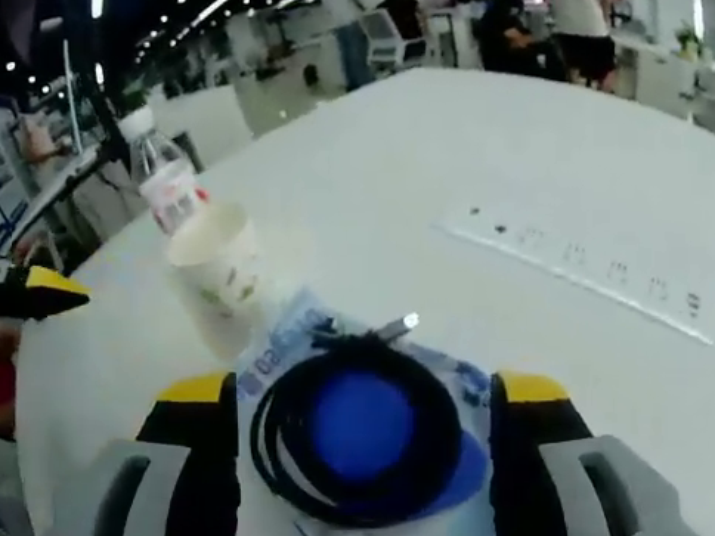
Seen from the camera, the point at (411, 430) lies at a depth of 0.148 metres.
The point at (569, 62) is at a depth of 1.501 metres.
Relative to the camera, the point at (145, 279) sits at a depth of 0.321 metres.
The point at (470, 272) appears at a camera distance of 0.229 metres.
The distance separating the point at (443, 208) and the point at (470, 272) is roughly 0.086 metres.
The range from the camera to the point at (380, 394) is 0.168 metres.
